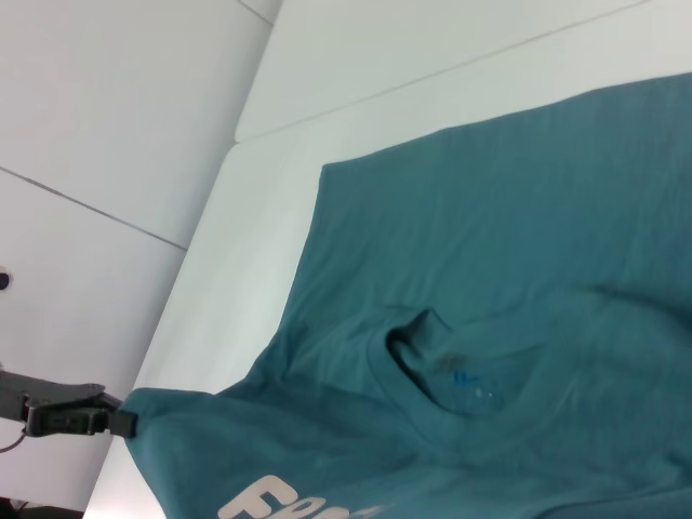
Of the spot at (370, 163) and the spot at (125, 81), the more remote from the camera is the spot at (125, 81).
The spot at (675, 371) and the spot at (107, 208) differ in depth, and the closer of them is the spot at (675, 371).
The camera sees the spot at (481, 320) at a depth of 45.4 centimetres.
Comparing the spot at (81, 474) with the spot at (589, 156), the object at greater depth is the spot at (81, 474).
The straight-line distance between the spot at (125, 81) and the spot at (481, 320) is 67.1 centimetres.
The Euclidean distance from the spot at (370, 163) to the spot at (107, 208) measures 44.6 centimetres.
